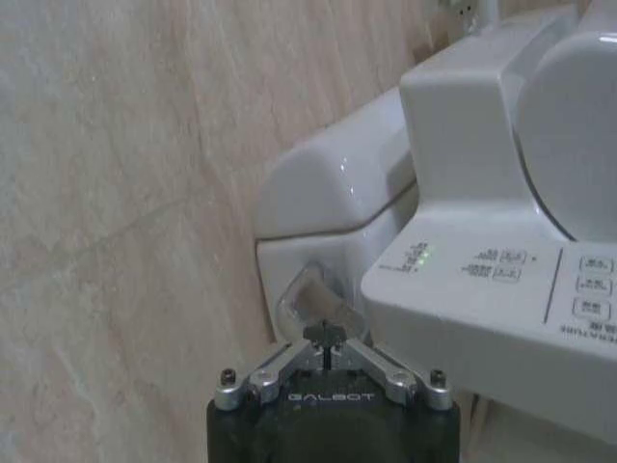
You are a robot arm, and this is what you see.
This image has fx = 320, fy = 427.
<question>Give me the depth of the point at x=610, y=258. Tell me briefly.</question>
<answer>Somewhere near 164 mm.</answer>
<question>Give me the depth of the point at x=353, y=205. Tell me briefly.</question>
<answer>Somewhere near 285 mm.</answer>
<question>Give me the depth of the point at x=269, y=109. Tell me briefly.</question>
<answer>Somewhere near 376 mm.</answer>
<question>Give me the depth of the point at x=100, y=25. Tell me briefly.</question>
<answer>Somewhere near 257 mm.</answer>
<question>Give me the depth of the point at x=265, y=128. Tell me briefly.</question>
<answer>Somewhere near 369 mm.</answer>
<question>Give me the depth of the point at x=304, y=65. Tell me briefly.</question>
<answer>Somewhere near 426 mm.</answer>
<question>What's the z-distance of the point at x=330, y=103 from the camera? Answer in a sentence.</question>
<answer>That's 458 mm.</answer>
